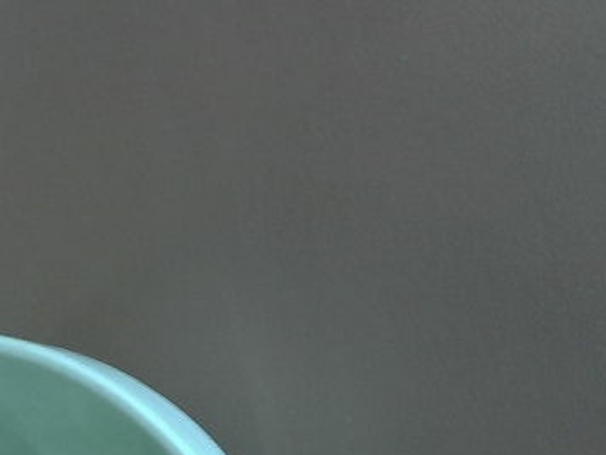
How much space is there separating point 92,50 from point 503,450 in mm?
139

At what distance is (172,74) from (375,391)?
0.302 ft

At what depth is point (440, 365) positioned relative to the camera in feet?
0.597

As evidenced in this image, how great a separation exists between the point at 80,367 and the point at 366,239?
72 millimetres

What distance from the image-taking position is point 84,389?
0.175 m

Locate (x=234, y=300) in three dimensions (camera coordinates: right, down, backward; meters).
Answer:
(-0.017, 0.018, -0.192)

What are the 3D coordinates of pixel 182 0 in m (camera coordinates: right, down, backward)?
(-0.030, -0.057, -0.197)

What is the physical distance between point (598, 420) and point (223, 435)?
0.278 feet

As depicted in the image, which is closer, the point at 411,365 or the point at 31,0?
the point at 411,365

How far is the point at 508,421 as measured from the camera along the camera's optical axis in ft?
0.587

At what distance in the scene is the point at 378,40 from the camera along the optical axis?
187mm

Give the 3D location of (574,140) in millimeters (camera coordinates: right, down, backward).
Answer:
(58, -19, -178)

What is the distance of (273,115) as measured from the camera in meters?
0.192

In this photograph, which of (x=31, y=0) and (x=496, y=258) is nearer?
(x=496, y=258)

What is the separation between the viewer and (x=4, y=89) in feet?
0.678

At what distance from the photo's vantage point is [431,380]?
18.2 cm

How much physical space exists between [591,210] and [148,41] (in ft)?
0.367

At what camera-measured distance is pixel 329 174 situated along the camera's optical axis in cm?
18.9

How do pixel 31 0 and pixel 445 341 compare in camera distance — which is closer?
pixel 445 341

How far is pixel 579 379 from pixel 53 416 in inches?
4.75

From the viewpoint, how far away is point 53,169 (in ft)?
0.666
